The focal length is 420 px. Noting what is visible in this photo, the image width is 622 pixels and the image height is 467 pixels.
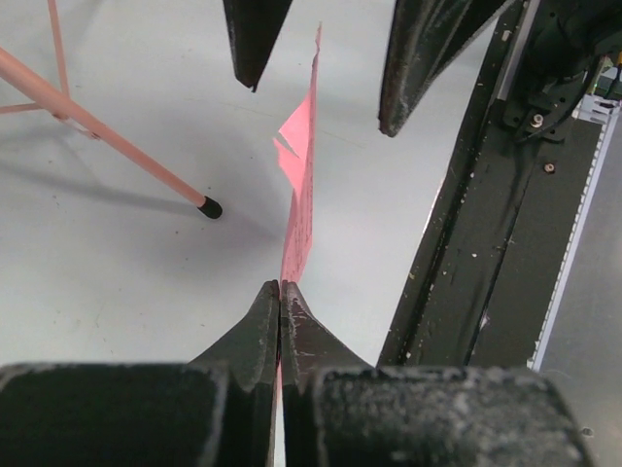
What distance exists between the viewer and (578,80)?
1.608ft

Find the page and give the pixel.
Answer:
[299,185]

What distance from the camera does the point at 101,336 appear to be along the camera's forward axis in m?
0.463

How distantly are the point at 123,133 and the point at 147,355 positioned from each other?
27.1 centimetres

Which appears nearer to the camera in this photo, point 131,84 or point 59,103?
point 59,103

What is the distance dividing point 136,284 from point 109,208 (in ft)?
0.327

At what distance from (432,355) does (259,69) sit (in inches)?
13.95

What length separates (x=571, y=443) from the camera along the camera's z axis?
3.2 centimetres

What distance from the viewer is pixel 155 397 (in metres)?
0.032

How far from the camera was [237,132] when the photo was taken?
50.3cm

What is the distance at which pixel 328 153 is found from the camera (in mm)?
496

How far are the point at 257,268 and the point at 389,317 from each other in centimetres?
15.6

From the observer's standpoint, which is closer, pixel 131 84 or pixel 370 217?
pixel 370 217

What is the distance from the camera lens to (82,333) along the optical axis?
464 mm

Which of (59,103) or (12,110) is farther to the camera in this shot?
(12,110)

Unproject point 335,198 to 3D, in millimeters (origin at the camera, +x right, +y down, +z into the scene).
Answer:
(28, -40, 485)

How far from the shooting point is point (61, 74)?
0.520 m

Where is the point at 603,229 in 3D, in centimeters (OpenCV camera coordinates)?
(31.4, -0.5, 46.7)
